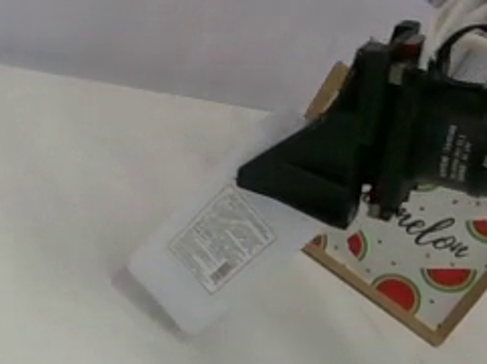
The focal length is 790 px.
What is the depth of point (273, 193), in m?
0.48
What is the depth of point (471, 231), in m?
0.66
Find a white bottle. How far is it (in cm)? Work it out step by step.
Location: (227, 239)
Edges: (203, 187), (279, 259)
Apparent size = √((279 − 203)² + (259 − 187)²) = 105 px
Real size ≈ 7.1 cm
Depth = focal length × real size / apparent size = 790 × 7.1 / 105 = 53.4 cm
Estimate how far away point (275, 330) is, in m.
0.62
